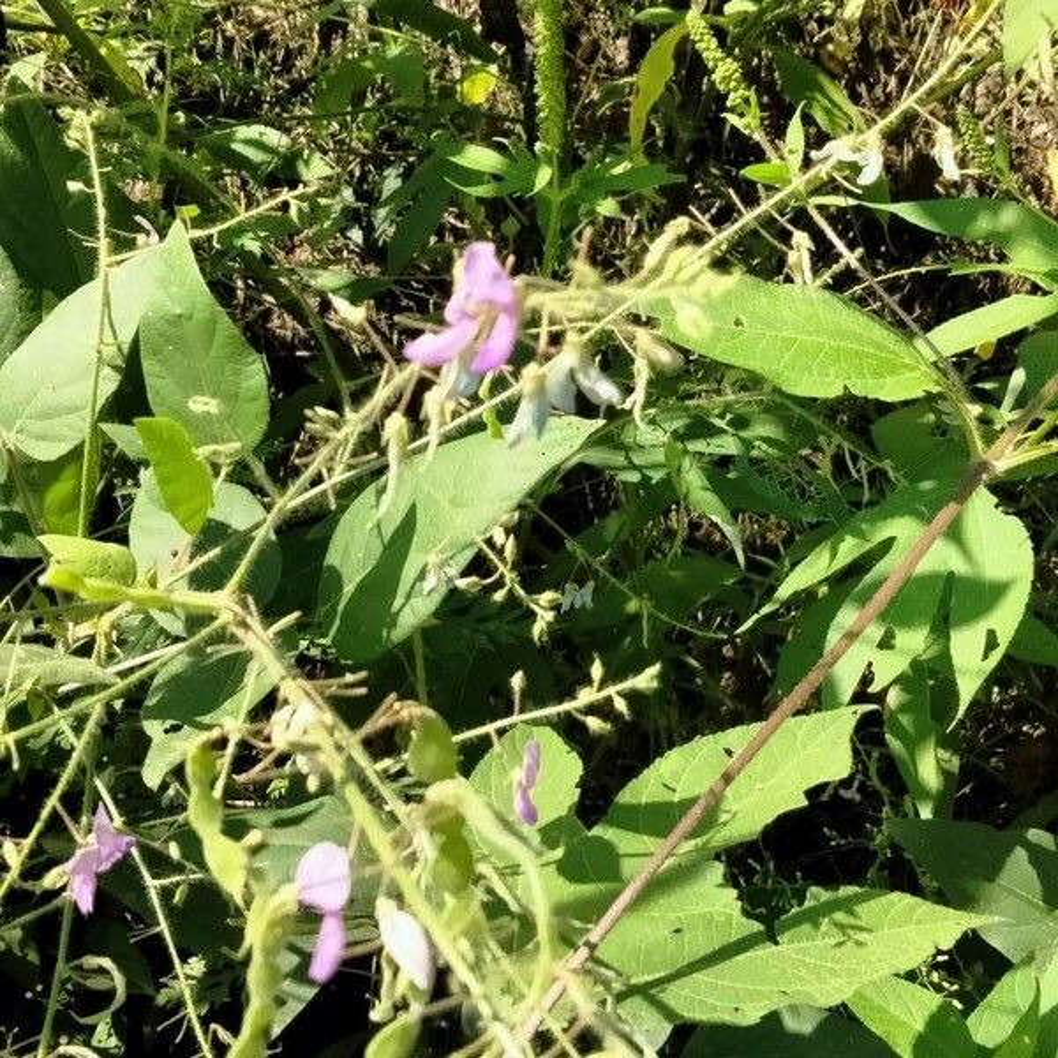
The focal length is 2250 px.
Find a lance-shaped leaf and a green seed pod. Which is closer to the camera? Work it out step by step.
Lance-shaped leaf: pixel (683, 787), depth ≈ 35.2 cm
Green seed pod: pixel (431, 748), depth ≈ 24.2 cm
Comparison: 24.2 < 35.2
Answer: green seed pod
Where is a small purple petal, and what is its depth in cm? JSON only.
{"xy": [480, 284], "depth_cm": 24.5}
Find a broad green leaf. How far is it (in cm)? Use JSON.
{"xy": [757, 970], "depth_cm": 33.5}
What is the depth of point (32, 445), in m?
0.371
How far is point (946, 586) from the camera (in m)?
0.382
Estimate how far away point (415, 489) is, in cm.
35.3
